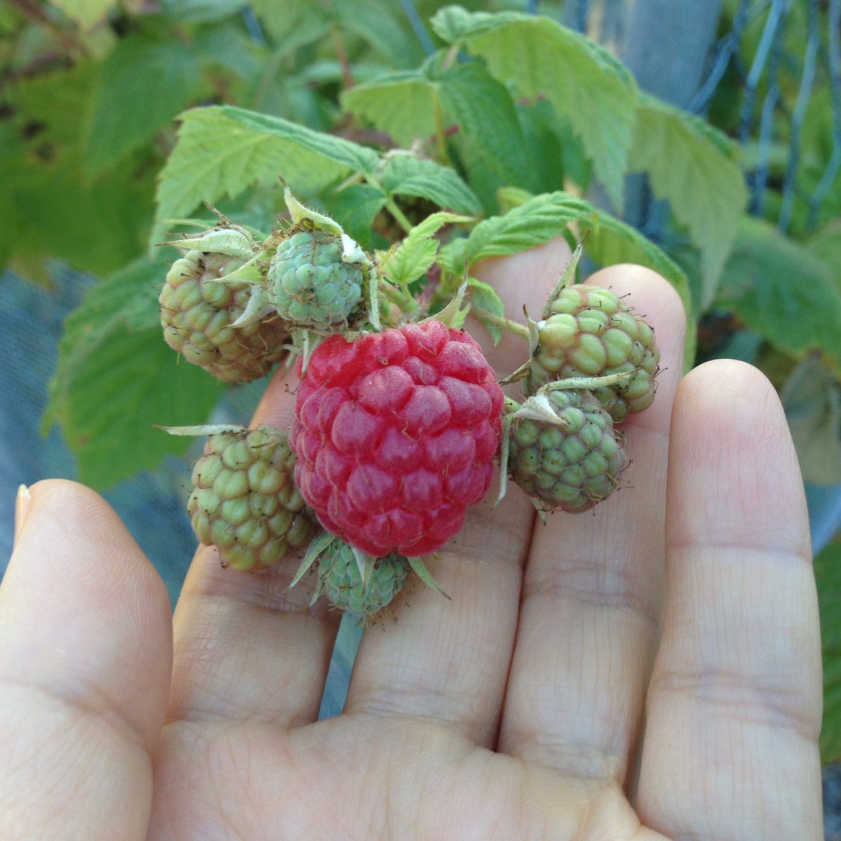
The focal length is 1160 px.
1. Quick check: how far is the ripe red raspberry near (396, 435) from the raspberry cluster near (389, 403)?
0.3 centimeters
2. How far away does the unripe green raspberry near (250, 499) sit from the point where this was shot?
11.1 centimeters
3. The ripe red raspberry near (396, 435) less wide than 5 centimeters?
Yes
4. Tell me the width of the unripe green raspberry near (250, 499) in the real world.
1.1 centimeters
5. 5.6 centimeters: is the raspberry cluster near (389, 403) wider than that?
No
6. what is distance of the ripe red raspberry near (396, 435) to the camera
10.3 centimeters
